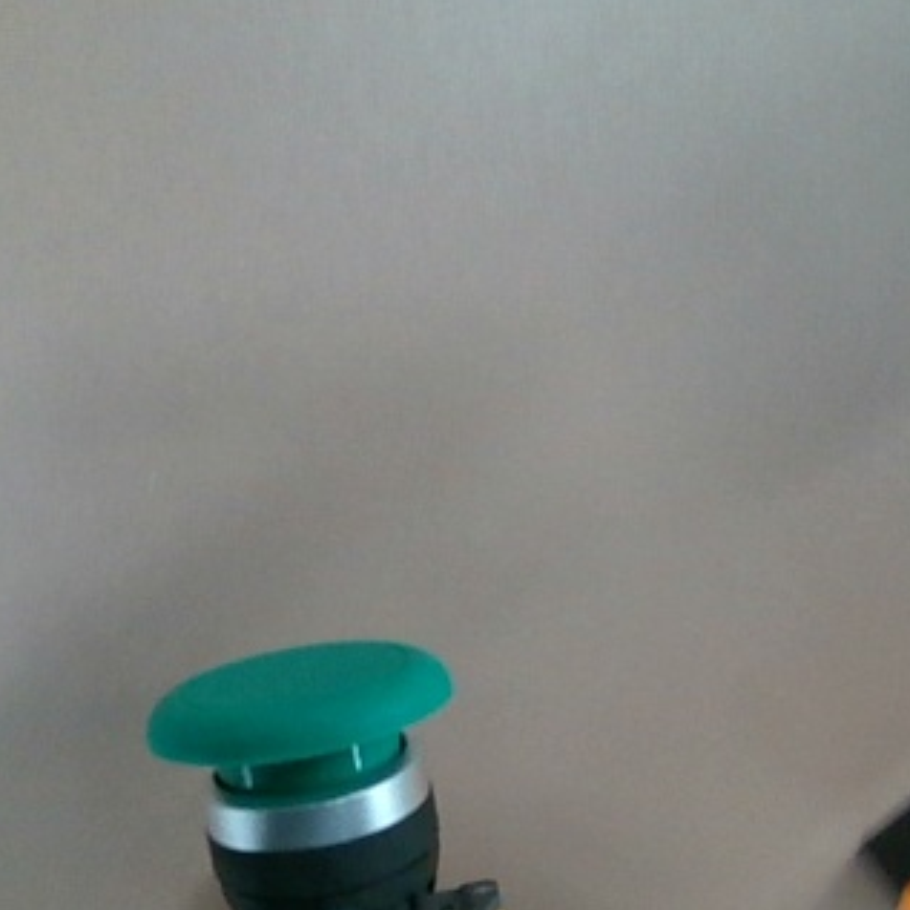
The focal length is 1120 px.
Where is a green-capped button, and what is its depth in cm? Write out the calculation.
Pixel: (302, 721)
Edges: (147, 733), (436, 709)
Size in the image = sqrt((436 - 147)^2 + (733 - 709)^2) = 290 px
True size ≈ 3.6 cm
Depth = focal length * true size / size in the image = 1120 * 3.6 / 290 = 13.9 cm
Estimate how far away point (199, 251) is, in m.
0.296
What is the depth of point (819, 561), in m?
0.339
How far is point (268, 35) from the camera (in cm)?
27.9
